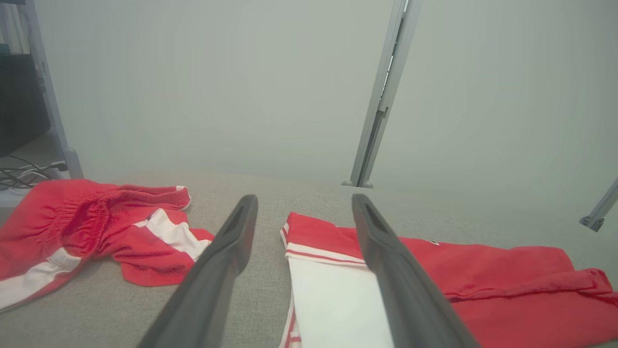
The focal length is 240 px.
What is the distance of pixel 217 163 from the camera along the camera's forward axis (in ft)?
2.53

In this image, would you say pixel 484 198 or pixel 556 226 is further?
pixel 484 198

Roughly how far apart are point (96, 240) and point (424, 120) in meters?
0.81

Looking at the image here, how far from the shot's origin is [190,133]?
72.4 centimetres

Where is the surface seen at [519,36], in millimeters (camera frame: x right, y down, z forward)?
(588, -419, 622)

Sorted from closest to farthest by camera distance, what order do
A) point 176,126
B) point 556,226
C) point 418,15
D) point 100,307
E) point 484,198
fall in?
point 100,307
point 556,226
point 418,15
point 176,126
point 484,198

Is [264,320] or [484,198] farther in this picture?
[484,198]

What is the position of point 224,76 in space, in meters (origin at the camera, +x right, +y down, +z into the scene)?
(-0.237, -0.310, 0.655)

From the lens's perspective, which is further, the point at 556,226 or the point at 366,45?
the point at 366,45

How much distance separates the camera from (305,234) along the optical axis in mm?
279

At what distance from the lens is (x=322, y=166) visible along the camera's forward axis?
2.595 feet

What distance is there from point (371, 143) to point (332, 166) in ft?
0.48

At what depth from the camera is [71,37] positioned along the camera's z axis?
58.5 centimetres

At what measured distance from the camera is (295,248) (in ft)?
0.87

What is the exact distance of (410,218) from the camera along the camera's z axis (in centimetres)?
40.3

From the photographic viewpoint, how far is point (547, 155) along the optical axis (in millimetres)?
777

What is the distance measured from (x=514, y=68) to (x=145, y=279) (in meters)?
0.98

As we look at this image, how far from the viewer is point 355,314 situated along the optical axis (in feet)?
0.71

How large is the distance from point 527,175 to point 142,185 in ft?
3.73

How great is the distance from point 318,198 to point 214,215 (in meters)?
0.18

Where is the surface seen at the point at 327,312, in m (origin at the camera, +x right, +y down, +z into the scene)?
(0.017, 0.115, 0.214)

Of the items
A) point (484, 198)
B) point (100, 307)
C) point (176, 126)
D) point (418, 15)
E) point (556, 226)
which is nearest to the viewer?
point (100, 307)

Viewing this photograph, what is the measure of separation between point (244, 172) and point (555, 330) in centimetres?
75.7
